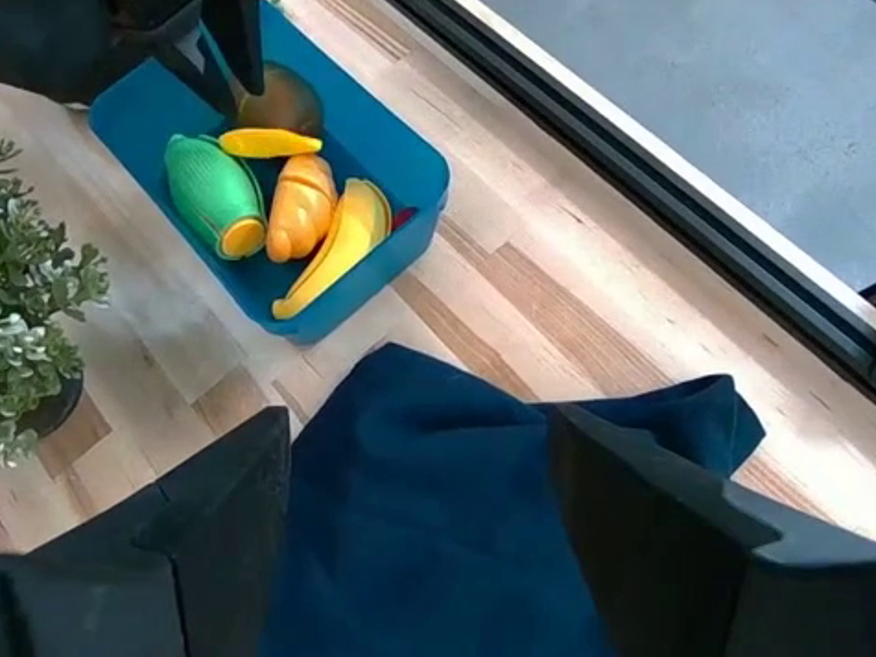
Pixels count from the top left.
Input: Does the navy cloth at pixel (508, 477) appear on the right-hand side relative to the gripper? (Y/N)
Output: Y
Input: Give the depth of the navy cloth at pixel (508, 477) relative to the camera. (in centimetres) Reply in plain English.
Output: The picture puts the navy cloth at pixel (508, 477) at a depth of 29.4 cm.
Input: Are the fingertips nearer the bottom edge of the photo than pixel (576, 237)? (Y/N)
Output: Y.
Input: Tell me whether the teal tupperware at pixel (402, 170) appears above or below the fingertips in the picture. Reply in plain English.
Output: In the picture, the teal tupperware at pixel (402, 170) is above the fingertips.
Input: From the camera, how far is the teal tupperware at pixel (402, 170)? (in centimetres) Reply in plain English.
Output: The depth of the teal tupperware at pixel (402, 170) is 34.0 cm.
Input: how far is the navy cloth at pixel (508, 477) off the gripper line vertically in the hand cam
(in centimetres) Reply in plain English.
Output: Looking through the wrist camera, the vertical separation between the gripper's forward line and the navy cloth at pixel (508, 477) is 11.6 cm down.
